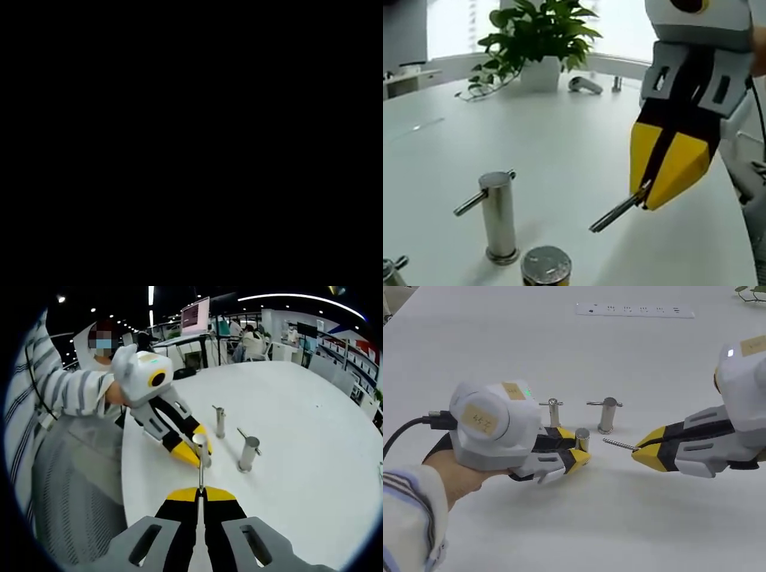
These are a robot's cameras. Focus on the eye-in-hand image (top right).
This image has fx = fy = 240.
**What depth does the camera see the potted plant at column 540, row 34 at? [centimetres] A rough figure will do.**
70 cm.

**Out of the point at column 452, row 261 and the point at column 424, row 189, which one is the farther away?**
The point at column 424, row 189.

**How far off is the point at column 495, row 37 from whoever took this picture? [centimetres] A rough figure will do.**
69 cm.

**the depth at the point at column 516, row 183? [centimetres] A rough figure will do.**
25 cm.

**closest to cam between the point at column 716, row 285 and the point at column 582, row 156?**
The point at column 716, row 285.

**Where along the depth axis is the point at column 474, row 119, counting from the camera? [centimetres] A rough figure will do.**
48 cm.

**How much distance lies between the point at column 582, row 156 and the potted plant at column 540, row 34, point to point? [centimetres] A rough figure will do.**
53 cm.

